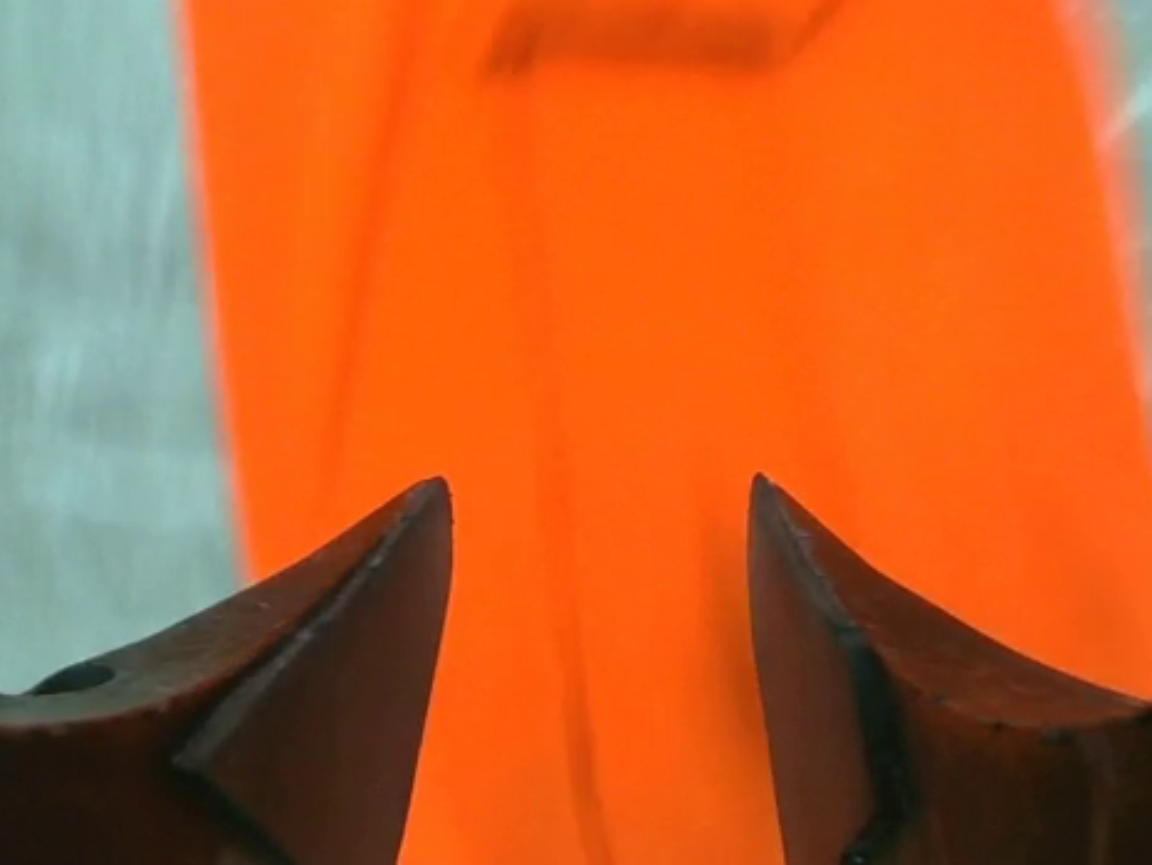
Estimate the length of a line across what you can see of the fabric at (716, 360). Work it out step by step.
Real span ≈ 24.6 cm
Edge pixels: (228, 421), (1129, 309)
Span in the image = √((1129 - 228)² + (421 - 309)²) = 908 px
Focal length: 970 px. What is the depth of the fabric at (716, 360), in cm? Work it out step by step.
Distance = focal length × real span / span in the image = 970 × 24.6 / 908 = 26.3 cm
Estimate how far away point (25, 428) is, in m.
0.274
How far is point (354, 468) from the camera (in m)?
0.268
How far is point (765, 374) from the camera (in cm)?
25.8
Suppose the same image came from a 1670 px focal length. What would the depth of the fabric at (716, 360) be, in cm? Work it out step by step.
Distance = focal length × real span / span in the image = 1670 × 24.6 / 908 = 45.2 cm
